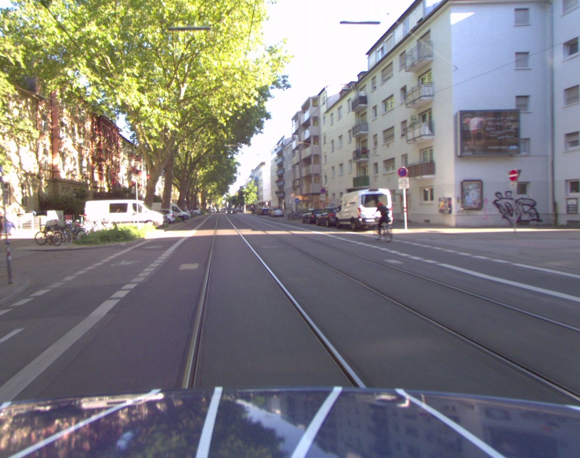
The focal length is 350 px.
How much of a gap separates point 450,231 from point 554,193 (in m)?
7.95

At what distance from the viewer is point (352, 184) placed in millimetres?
40943

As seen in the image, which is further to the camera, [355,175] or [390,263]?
[355,175]

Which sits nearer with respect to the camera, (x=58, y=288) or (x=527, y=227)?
(x=58, y=288)

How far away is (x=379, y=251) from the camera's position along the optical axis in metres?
13.5

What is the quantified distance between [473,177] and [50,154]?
3615 centimetres

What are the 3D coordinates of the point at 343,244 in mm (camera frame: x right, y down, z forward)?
(2065, 617, 15889)

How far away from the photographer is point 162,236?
20.3 meters

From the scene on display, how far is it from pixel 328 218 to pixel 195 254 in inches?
679

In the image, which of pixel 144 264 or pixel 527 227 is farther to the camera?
pixel 527 227

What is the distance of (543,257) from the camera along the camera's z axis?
41.0 feet

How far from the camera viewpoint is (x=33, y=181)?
28.3 metres

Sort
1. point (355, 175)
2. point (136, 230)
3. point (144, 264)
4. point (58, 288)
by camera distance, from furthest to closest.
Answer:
point (355, 175)
point (136, 230)
point (144, 264)
point (58, 288)

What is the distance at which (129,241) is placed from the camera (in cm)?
1730

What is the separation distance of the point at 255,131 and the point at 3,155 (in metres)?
18.5

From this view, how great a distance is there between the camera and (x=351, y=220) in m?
23.7

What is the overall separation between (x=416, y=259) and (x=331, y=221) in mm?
16540

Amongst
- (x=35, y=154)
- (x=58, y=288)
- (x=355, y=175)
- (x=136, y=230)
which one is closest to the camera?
(x=58, y=288)

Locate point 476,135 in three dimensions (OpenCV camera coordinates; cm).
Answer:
(1105, -580, 2424)

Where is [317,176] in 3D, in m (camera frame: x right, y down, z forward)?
(3.57, -8.00, 55.22)

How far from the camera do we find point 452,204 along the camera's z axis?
81.8 feet

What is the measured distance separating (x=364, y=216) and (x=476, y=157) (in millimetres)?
8485

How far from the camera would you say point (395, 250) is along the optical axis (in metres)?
13.8
